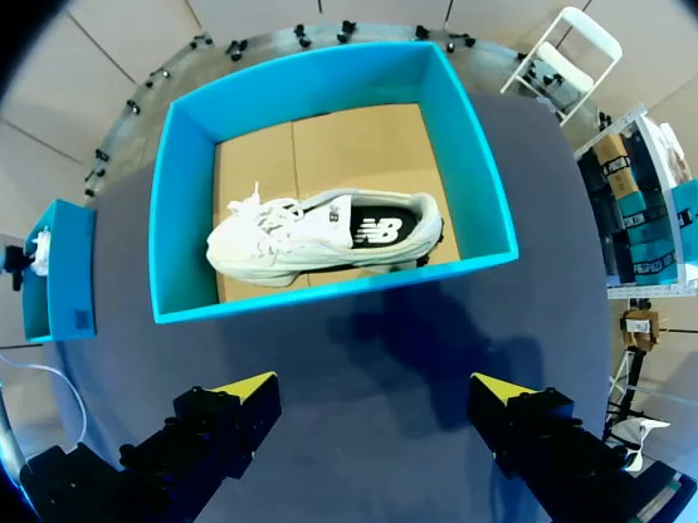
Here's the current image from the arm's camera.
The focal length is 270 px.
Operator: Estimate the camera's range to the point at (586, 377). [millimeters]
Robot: 299
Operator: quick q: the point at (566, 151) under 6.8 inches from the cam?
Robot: No
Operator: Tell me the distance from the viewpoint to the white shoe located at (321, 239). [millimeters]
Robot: 250
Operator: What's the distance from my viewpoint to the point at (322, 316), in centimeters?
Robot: 35.0
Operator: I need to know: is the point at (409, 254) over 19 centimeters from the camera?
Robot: Yes
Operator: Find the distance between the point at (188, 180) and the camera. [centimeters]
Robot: 31.4
